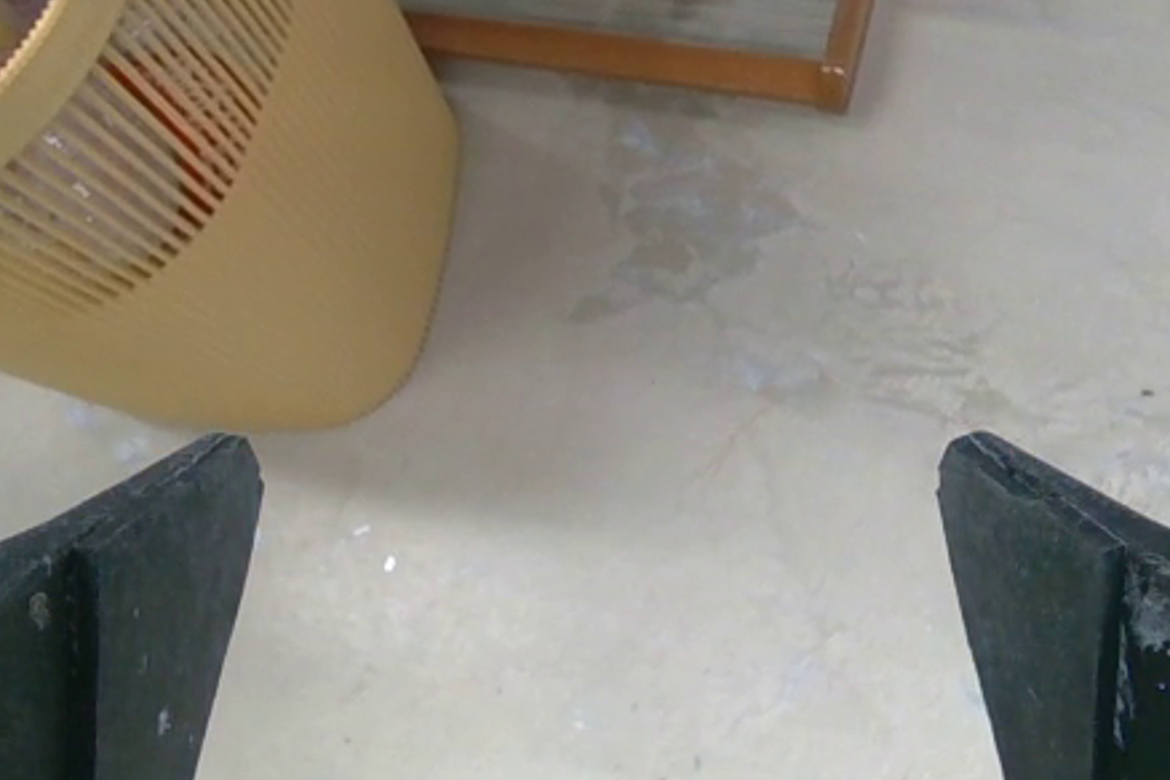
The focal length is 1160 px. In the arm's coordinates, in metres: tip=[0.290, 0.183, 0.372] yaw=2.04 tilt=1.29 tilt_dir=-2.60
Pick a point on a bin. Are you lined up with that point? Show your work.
Bin: pixel (150, 239)
Going straight down, the gripper lands at: (806, 695)
Gap right in the picture ≈ -0.176 m
Gap up in the picture ≈ 0.119 m
Picture right, in the arm's axes = (cos(yaw), sin(yaw)) = (cos(2.04), sin(2.04)) = (-0.452, 0.892)
Picture up, in the arm's axes = (-sin(yaw), cos(yaw)) = (-0.892, -0.452)
Move = gap right × picture right + gap up × picture up = -0.176 × (-0.452, 0.892) + 0.119 × (-0.892, -0.452) = (-0.027, -0.211) m
Goal = tip + move = (0.290, 0.183) + (-0.027, -0.211) = (0.263, -0.028) m
Distance to move = √((-0.027)² + (-0.211)²) = 0.213 m
Lined up (within 0.02 m)? 0.213 ≥ 0.02, so no
